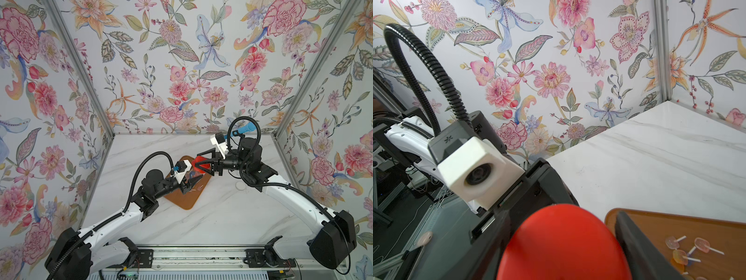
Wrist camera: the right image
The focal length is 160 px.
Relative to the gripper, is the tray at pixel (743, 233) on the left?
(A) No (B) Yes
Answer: A
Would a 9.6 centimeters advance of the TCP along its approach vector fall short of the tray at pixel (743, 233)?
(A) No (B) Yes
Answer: B
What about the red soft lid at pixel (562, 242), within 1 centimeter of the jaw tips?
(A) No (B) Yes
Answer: A
